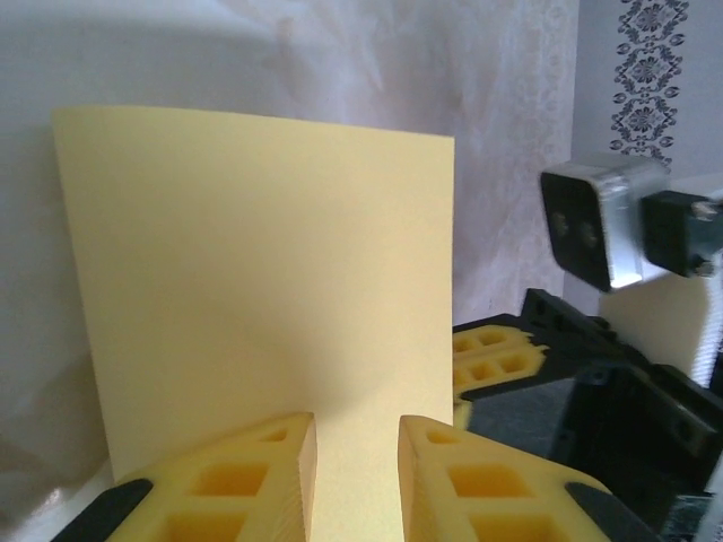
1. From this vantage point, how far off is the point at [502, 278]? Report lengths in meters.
~0.334 m
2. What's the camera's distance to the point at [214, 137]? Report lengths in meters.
~0.076 m
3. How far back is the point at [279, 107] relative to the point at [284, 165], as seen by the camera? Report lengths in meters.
~0.043 m
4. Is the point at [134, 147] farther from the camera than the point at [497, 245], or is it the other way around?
The point at [497, 245]
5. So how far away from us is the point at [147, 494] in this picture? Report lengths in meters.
~0.062 m
